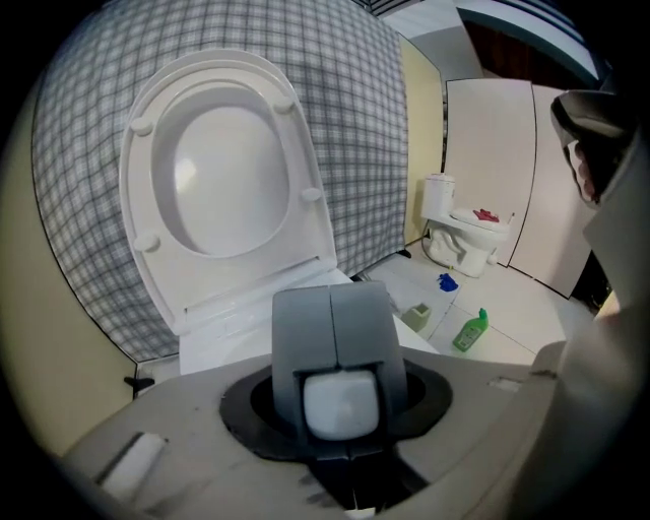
Judging by eye, the spot at pixel [326, 322] is 67 mm from the camera.
A string stretched from the spot at pixel [199, 364] to the spot at pixel [291, 328] would measure 251 mm.
The distance of the spot at pixel [206, 173] from the spot at pixel [326, 322] is about 327 mm.
The direct distance between the spot at pixel [417, 315] and the spot at pixel [290, 224] works out to 644 mm.
Comparing the spot at pixel [206, 173] and the spot at pixel [291, 328], the smaller distance from the camera belongs to the spot at pixel [291, 328].
In the depth comparison of the spot at pixel [417, 315] and the spot at pixel [199, 364], the closer one is the spot at pixel [199, 364].
The picture puts the spot at pixel [220, 157] at a depth of 219 mm.
